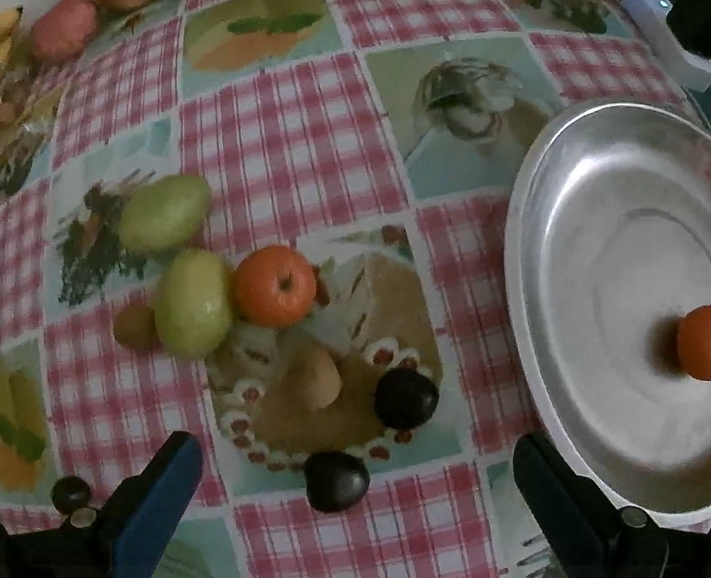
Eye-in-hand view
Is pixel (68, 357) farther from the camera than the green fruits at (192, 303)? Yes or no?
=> yes
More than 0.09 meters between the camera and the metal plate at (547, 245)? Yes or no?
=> yes
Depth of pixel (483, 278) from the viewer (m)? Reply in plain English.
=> Pixel (483, 278) lies at roughly 0.183 meters from the camera.
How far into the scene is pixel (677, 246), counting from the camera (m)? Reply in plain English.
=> Pixel (677, 246) lies at roughly 0.176 meters from the camera.
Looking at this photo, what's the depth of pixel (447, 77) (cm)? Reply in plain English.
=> The depth of pixel (447, 77) is 21.3 centimeters.
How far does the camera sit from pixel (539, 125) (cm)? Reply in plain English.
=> The depth of pixel (539, 125) is 20.0 centimeters.
